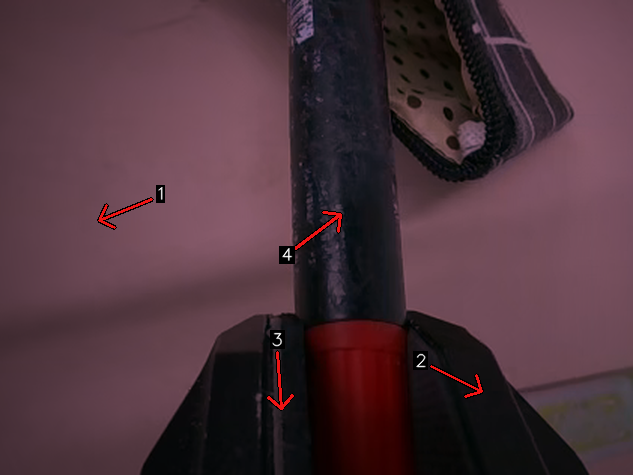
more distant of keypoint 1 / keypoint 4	keypoint 1
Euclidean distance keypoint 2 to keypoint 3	2.3cm
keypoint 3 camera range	6.8cm
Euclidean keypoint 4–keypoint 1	11.0cm
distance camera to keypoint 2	7.0cm
